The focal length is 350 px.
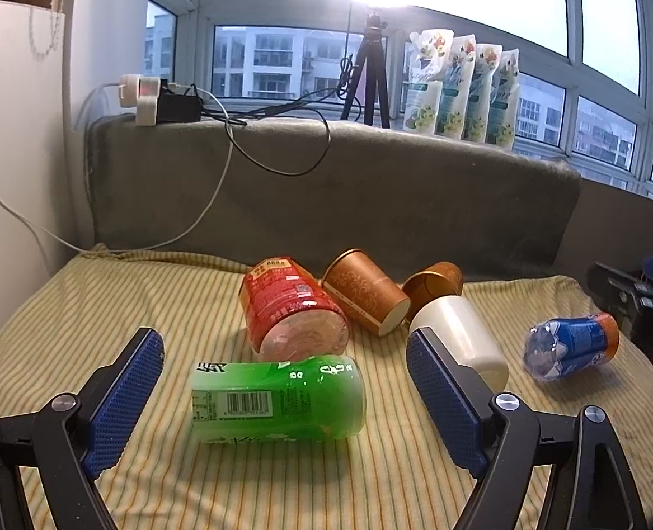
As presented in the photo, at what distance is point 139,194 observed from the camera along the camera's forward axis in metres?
0.442

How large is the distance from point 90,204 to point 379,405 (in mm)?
492

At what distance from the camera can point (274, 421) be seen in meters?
0.209

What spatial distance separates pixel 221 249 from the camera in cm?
48.1

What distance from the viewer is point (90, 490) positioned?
44 millimetres

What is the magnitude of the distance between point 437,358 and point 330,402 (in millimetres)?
137

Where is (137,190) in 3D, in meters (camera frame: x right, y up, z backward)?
(-0.274, 0.107, -0.439)

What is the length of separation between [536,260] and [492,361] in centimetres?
41.8

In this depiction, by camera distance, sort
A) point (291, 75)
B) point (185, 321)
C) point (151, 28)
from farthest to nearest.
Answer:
point (291, 75)
point (151, 28)
point (185, 321)

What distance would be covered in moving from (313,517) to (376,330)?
0.200 meters

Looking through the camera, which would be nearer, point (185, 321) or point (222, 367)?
point (222, 367)

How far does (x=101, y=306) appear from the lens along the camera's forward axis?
0.337m

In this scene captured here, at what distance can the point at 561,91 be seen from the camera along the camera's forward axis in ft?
3.760

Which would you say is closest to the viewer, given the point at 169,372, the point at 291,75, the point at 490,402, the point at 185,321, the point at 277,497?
the point at 490,402

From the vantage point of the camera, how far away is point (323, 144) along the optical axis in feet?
1.430

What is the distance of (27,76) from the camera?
27.1cm

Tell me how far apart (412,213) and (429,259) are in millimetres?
83

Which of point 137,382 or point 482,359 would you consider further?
point 482,359

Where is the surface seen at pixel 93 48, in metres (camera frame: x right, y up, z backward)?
(-0.385, 0.364, -0.395)

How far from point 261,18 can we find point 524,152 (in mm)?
1160

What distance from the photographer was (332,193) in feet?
1.527

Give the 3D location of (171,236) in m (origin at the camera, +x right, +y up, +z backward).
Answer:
(-0.228, 0.041, -0.472)

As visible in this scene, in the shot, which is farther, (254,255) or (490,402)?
(254,255)
